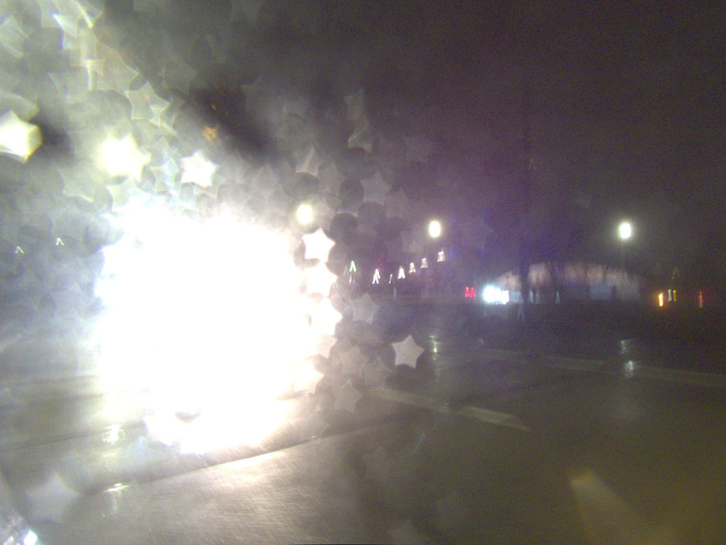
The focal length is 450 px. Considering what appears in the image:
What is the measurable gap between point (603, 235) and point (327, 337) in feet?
268

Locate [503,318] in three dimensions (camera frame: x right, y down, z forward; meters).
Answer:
(5.63, 1.79, 18.39)

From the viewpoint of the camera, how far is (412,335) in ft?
44.0

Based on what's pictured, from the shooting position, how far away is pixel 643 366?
8.46m

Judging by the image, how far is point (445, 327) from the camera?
15768mm

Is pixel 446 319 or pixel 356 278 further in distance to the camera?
pixel 356 278

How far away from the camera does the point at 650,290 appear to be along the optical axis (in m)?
81.1

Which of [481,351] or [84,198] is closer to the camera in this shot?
[481,351]

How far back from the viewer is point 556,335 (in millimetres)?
13522

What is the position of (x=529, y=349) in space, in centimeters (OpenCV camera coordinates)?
(380, 170, 1053)

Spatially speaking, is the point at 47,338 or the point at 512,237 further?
the point at 512,237

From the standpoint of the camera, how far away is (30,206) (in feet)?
85.6

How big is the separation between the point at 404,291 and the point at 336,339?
64.8 metres

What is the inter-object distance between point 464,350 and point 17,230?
27.7 meters

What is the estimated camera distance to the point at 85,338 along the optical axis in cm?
1251

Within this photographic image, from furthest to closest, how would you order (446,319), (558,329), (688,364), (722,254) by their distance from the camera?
(722,254) > (446,319) > (558,329) > (688,364)

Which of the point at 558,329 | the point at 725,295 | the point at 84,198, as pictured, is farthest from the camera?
the point at 725,295

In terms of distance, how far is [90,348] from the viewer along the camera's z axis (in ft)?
34.4

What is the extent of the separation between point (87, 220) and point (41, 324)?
1923 cm

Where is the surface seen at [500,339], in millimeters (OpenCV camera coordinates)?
(3681, 1753, 12358)

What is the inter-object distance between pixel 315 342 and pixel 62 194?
2159cm

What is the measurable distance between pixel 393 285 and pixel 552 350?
220 feet

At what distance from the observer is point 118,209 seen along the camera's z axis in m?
34.9
